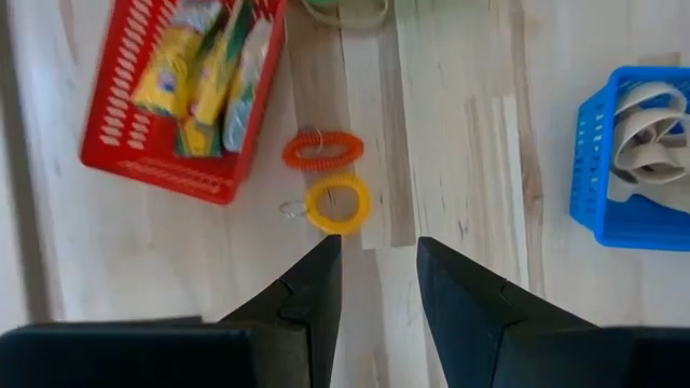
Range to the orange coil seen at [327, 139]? Approximately 275 mm.
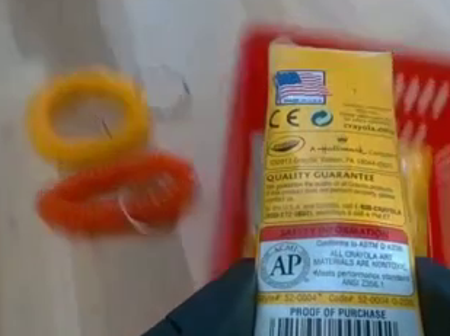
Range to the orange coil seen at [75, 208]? Approximately 195 mm.
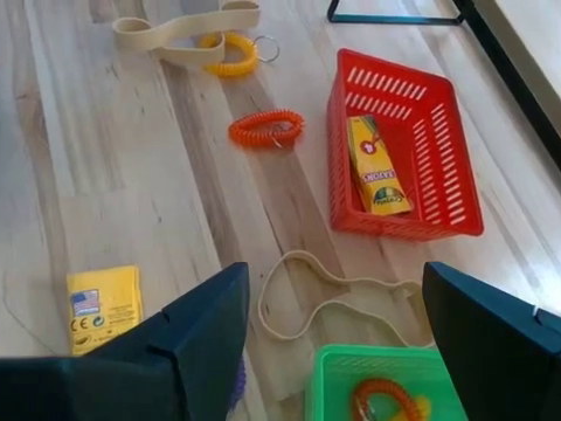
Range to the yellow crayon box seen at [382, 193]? Approximately 310 mm.
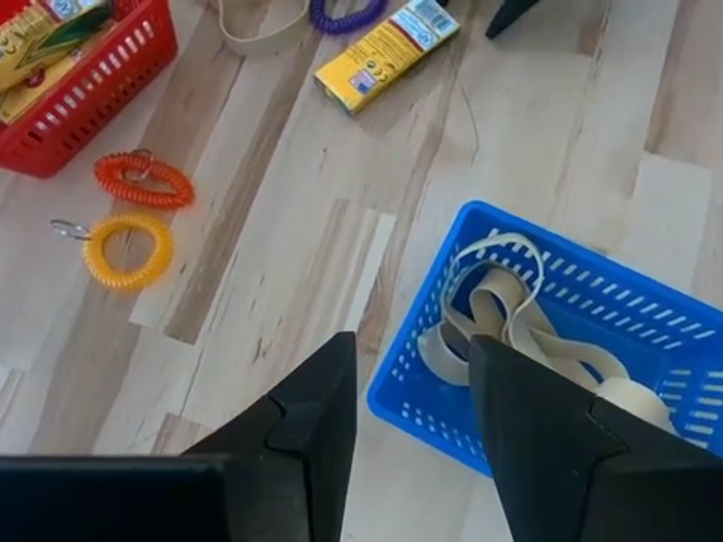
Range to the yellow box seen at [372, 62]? Approximately 307 mm.
